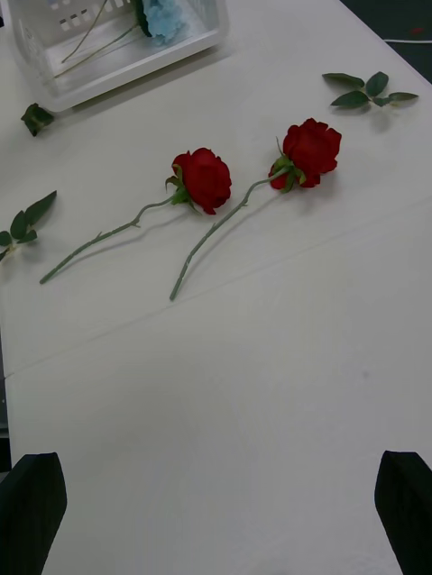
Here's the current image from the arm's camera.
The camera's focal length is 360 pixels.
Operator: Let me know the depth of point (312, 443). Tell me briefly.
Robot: Roughly 36.5 cm from the viewpoint.
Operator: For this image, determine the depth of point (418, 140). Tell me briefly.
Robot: Estimated at 50.1 cm.
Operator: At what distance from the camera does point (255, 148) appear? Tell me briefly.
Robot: Point (255, 148) sits about 54.7 cm away.
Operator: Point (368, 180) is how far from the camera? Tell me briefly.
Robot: Point (368, 180) sits about 48.8 cm away.
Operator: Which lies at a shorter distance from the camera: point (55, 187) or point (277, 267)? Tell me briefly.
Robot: Point (277, 267), by the look of it.
